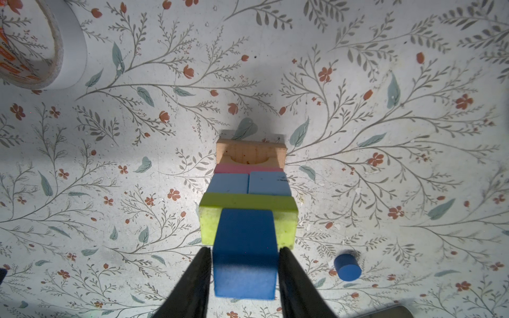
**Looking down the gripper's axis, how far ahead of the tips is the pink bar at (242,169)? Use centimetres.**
around 7.2 centimetres

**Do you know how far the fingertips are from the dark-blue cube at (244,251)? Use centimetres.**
around 1.7 centimetres

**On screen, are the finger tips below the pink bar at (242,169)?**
yes

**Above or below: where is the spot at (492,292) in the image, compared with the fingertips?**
below

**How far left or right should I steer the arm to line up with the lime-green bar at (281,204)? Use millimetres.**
23 millimetres to the right

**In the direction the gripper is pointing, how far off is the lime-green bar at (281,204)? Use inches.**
around 0.9 inches

